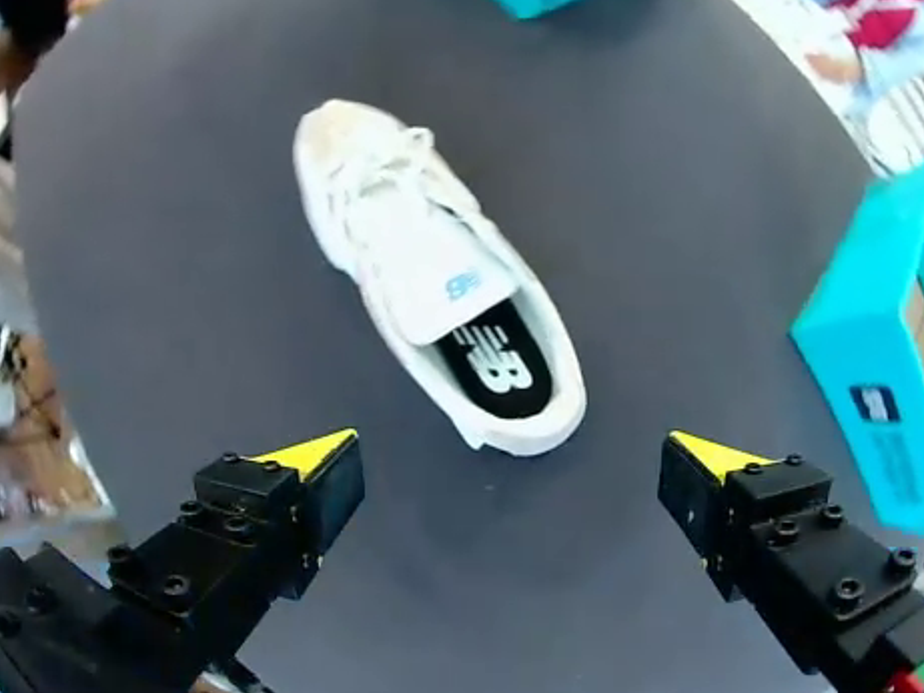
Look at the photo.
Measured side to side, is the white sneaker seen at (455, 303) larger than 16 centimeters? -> no
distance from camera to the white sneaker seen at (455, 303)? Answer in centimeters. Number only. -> 21.6
